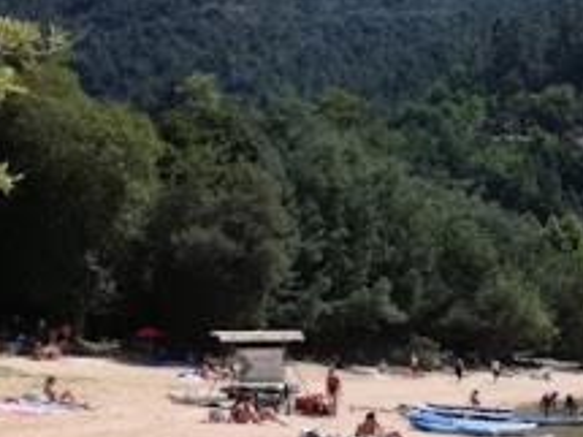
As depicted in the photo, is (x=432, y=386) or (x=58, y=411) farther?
(x=432, y=386)

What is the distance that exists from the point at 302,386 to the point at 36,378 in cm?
1553

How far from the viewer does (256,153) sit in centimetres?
7840

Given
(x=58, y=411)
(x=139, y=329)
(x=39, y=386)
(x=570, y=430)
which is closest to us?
(x=58, y=411)

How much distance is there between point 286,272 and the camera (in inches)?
2706

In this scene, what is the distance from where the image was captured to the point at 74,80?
216ft

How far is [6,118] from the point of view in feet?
194

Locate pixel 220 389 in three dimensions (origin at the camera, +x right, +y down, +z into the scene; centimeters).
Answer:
(-242, 590, 4557)

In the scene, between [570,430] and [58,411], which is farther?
[570,430]

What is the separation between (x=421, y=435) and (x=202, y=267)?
975 inches

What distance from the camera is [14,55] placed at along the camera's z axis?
15.6 ft

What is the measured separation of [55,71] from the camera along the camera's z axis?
60.9 metres

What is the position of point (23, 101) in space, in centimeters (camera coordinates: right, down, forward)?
(-1166, -503, 5915)

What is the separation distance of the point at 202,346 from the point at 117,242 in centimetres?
681

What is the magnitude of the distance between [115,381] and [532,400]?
27126 millimetres

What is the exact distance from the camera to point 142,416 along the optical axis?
3718cm

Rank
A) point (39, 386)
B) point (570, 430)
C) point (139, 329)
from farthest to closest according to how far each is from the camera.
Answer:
point (139, 329) > point (570, 430) > point (39, 386)

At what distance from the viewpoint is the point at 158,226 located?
66.4 m

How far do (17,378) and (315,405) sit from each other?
9636 mm

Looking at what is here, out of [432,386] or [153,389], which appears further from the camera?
[432,386]

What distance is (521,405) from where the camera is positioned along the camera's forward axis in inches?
2474

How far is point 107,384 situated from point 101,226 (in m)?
15.9

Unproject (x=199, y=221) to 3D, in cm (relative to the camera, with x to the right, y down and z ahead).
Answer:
(-451, 17, 6576)
